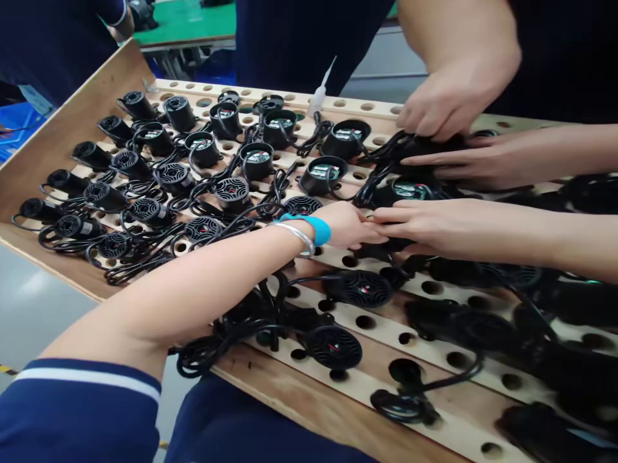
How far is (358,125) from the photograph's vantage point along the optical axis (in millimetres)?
398

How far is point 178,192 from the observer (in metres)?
0.325

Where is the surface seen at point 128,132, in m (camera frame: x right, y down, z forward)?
(-0.376, -0.302, 0.333)

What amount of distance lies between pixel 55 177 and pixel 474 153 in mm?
679

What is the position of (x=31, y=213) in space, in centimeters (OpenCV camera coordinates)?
(-50.5, -4.8, 20.6)

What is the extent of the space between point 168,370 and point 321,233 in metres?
0.231

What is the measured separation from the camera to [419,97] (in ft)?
1.146

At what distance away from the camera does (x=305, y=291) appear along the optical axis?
345 mm

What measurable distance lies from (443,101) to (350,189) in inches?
6.48

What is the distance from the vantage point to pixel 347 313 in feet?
1.158

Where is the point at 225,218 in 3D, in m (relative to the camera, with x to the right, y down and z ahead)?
(-0.131, -0.030, 0.319)

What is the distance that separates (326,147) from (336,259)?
0.263 meters

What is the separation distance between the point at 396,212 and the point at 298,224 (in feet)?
0.364

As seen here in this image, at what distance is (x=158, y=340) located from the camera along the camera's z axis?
10.7 cm

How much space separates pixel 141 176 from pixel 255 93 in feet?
1.227

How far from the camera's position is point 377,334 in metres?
0.357

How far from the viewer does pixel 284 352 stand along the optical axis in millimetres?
310

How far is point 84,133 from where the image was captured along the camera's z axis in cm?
30.2
